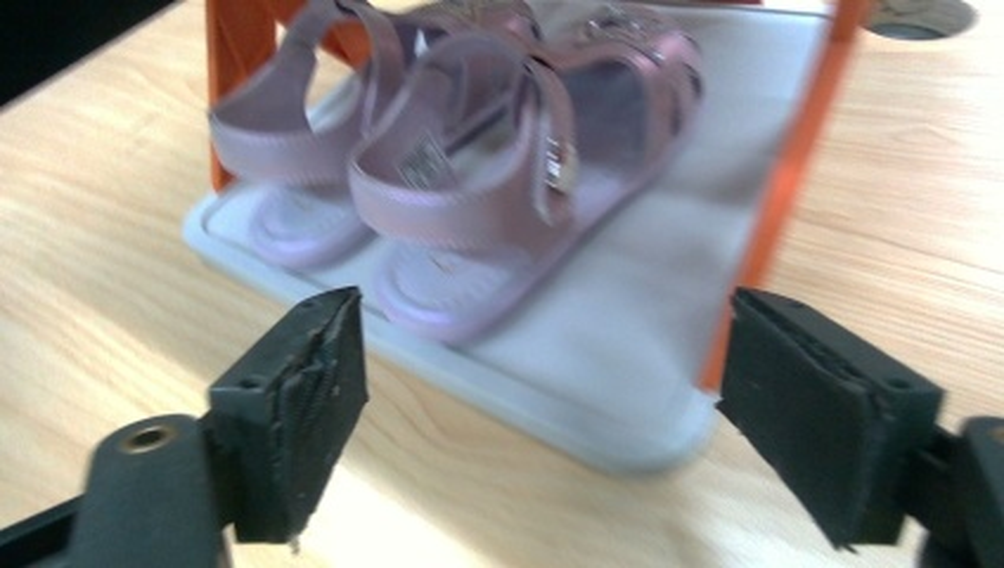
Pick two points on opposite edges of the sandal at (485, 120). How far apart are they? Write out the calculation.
Physical size ≈ 8.8 cm
Opposite edges: (424, 55), (587, 230)
Apparent size = √((587 − 424)² + (230 − 55)²) = 239 px
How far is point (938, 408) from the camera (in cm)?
6.3
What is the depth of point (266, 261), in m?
0.212
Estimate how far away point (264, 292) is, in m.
0.216
